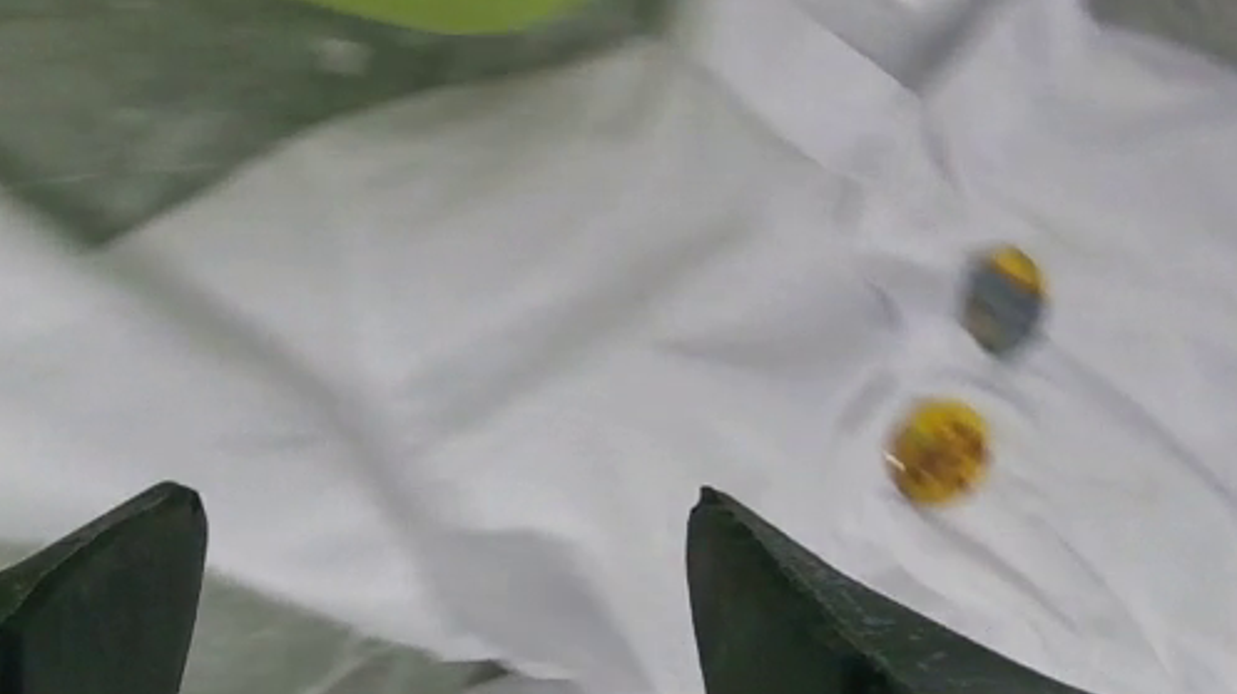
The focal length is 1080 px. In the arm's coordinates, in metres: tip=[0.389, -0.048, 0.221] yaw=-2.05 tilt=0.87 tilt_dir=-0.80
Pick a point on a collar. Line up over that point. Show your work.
Collar: pixel (879, 11)
Going straight down, the gripper lands at: (238, 384)
Offset right in the image ≈ 0.238 m
Offset up in the image ≈ 0.139 m
Image right, in the arm's axes = (cos(yaw), sin(yaw)) = (cos(-2.05), sin(-2.05)) = (-0.461, -0.887)
Image up, in the arm's axes = (-sin(yaw), cos(yaw)) = (0.887, -0.461)
Move = offset right · image right + offset up · image up = 0.238 · (-0.461, -0.887) + 0.139 · (0.887, -0.461) = (0.014, -0.275) m
Goal = tip + move = (0.389, -0.048) + (0.014, -0.275) = (0.403, -0.323) m
Length of the move = √(0.014² + (-0.275)²) = 0.275 m
Lined up to begin with (within 0.02 m)? 0.275 ≥ 0.02, so no
